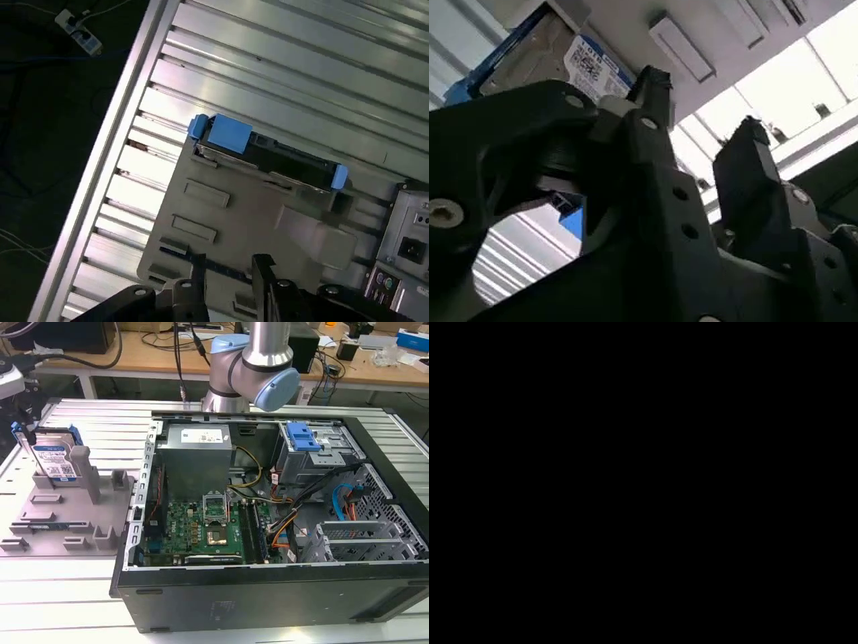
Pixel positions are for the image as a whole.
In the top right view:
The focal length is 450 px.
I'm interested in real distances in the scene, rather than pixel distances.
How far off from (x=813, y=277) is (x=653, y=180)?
0.119 ft

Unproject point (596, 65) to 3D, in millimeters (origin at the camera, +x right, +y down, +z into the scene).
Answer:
(-30, -61, 281)

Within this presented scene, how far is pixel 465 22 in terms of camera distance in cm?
32.7

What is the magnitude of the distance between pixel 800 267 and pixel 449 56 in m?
0.327

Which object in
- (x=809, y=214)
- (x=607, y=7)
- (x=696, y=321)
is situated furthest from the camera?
(x=607, y=7)

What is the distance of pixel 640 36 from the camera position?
312 mm

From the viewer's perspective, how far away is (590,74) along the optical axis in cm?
26.8

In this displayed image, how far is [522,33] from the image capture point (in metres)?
0.239

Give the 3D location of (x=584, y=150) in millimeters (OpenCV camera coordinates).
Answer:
(-14, -3, 107)

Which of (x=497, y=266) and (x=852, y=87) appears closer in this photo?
(x=852, y=87)

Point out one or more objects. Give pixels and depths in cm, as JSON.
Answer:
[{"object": "disk", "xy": [555, 55], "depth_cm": 24.5}]

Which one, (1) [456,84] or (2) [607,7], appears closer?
(1) [456,84]

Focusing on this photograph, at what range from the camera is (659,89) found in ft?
0.444

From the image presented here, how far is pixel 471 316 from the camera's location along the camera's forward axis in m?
0.066

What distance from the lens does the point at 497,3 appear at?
17.0 centimetres

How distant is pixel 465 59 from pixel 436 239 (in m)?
0.314

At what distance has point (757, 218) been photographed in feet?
0.396

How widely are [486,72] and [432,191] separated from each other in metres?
0.137
